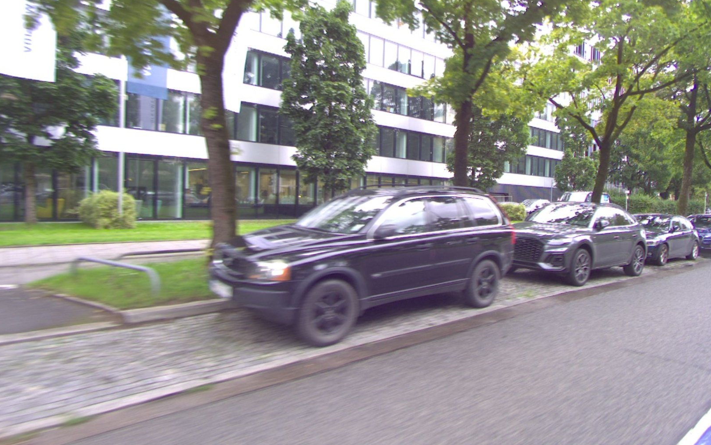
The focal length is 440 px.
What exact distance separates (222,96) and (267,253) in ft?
10.7

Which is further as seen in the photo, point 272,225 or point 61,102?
point 61,102

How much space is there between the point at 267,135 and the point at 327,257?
1169 inches

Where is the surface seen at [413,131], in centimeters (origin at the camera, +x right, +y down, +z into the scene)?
(456, -690, 3411)

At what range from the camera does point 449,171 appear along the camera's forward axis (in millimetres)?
36975

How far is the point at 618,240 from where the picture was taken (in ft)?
30.3

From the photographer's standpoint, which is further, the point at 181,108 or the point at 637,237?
the point at 181,108

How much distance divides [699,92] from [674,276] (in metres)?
16.9

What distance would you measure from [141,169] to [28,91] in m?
11.3

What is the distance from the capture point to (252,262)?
471 cm

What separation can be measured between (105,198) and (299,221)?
1254 centimetres

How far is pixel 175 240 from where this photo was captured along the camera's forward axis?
1154 cm

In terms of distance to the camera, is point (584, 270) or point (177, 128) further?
point (177, 128)

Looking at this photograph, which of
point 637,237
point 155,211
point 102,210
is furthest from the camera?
point 155,211

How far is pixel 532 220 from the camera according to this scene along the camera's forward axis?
9709 mm

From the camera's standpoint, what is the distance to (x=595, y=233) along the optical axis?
345 inches

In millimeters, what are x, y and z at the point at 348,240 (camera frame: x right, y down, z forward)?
(-75, 200, 5054)

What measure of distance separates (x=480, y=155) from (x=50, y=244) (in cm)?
2672

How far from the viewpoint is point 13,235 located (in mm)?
11835

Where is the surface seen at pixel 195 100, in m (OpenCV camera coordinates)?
(-2.43, -1.79, 6.71)

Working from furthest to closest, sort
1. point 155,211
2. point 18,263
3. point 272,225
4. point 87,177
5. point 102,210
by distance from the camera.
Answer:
point 155,211 > point 87,177 > point 102,210 > point 18,263 > point 272,225

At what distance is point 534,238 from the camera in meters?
8.51

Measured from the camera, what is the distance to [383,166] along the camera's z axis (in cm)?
3252
